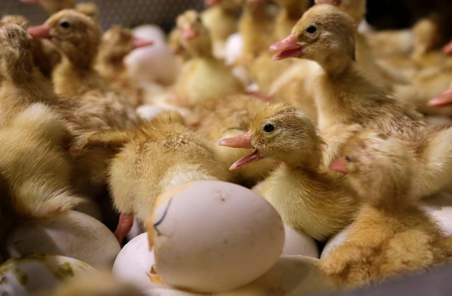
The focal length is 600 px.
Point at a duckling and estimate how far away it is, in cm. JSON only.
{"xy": [296, 172], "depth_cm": 33.0}
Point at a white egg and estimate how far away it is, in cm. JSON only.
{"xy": [66, 239], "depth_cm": 29.9}
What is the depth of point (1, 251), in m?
0.294
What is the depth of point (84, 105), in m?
0.392
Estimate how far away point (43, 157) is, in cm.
33.2
